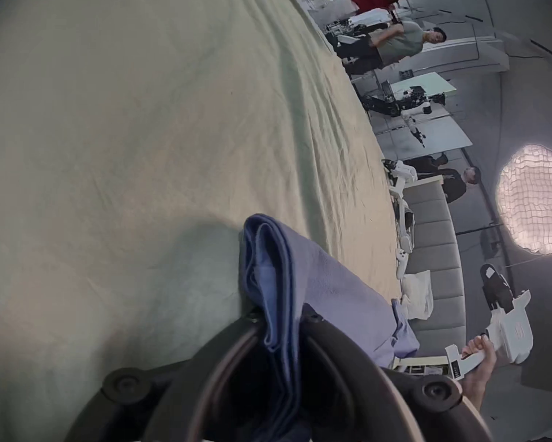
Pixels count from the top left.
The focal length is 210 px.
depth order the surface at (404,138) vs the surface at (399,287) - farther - The surface at (404,138)
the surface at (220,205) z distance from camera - 100 mm
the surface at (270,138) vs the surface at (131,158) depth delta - 80 mm
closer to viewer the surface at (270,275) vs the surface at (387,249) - The surface at (270,275)
